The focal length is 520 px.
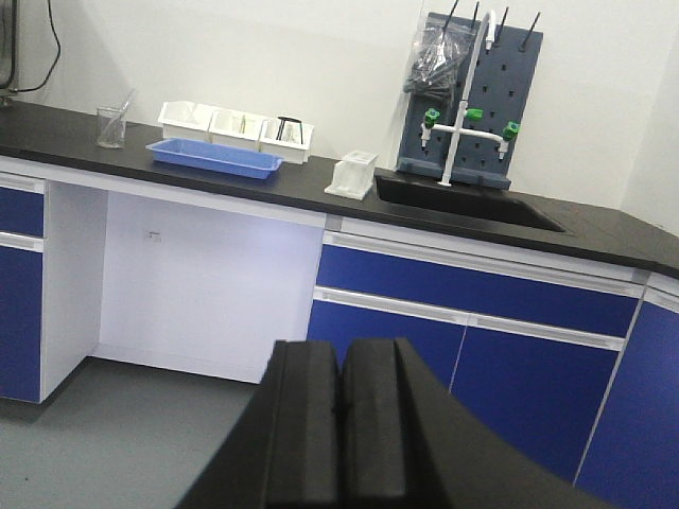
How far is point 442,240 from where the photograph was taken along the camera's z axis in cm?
123.2

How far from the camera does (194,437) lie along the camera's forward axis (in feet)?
4.928

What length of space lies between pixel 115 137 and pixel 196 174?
0.299 m

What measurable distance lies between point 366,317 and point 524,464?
123.7 centimetres

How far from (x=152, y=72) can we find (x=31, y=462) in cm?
126.4

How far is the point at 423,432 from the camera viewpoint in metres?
0.080

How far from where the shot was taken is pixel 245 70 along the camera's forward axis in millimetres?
1833

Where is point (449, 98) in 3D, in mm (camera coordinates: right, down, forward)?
(374, -477, 1746)

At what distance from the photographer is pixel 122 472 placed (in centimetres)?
133.8

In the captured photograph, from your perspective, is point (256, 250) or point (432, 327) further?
point (256, 250)

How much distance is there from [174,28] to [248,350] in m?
1.122

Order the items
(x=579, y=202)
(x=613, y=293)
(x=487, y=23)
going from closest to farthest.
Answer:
(x=613, y=293) → (x=487, y=23) → (x=579, y=202)

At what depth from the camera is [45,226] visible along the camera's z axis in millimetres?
1265

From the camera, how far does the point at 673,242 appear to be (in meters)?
1.479

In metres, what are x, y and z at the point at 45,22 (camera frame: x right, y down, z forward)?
(-0.995, -0.751, 1.811)

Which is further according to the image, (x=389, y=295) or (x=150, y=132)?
(x=150, y=132)

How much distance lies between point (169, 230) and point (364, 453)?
1.627 meters

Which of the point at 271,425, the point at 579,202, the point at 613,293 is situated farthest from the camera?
the point at 579,202

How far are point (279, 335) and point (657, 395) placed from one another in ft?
3.441

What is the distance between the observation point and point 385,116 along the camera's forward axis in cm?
185.4

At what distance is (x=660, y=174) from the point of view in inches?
67.91

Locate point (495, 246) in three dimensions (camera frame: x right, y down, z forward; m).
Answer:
(0.373, 0.012, 1.231)
